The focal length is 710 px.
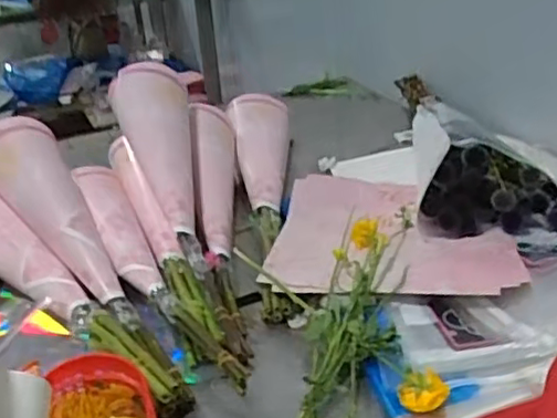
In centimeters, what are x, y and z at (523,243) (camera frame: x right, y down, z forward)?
(39.0, 5.5, 114.1)

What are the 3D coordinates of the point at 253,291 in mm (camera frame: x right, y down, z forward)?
(-40, 132, 1141)

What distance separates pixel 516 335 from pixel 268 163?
2.360ft

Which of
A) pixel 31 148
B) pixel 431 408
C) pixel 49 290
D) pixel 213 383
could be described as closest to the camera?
pixel 431 408

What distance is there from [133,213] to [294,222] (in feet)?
0.923

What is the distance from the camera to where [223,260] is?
1.161 m

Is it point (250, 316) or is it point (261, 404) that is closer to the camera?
point (261, 404)

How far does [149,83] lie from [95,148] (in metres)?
0.510

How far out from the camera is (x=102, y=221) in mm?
1189

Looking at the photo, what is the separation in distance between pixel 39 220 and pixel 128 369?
0.386 meters

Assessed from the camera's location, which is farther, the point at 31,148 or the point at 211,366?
the point at 31,148

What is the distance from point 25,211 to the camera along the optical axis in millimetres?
1145

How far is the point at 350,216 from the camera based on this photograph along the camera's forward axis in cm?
129.1

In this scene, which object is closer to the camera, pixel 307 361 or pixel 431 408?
pixel 431 408

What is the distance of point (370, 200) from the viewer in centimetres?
135.1

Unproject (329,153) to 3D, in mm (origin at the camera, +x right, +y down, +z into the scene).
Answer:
(118, -129, 1640)

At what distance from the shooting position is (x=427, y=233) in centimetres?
118.6

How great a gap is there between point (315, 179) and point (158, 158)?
0.376 meters

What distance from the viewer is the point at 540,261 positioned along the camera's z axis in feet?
3.591

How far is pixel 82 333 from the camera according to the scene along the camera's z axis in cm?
102.3

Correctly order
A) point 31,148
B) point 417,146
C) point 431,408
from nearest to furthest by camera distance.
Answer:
1. point 431,408
2. point 31,148
3. point 417,146

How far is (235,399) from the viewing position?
2.939ft

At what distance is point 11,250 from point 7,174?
0.133m
